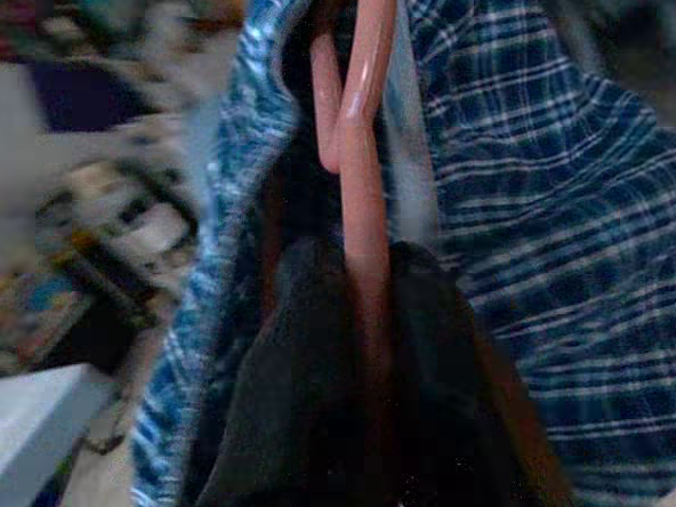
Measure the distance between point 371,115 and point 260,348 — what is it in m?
0.050

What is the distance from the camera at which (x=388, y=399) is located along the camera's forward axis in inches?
2.65

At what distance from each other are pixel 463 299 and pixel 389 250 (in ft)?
0.054

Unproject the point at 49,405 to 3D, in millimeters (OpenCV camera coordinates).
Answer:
(-293, 155, 461)

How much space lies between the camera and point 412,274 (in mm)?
74

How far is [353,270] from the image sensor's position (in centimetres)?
7.7

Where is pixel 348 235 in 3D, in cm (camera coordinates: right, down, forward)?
(0.2, -0.3, 8.1)

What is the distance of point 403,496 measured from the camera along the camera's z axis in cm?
6.5

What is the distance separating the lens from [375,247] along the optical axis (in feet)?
0.257

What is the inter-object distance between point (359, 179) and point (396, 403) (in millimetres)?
39

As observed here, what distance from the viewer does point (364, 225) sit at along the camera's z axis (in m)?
0.080

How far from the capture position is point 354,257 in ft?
0.256

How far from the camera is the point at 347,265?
7.8 cm

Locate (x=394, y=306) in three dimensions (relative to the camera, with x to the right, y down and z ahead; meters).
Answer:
(0.009, 0.008, 0.073)

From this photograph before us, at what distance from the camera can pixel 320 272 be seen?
7.3 cm
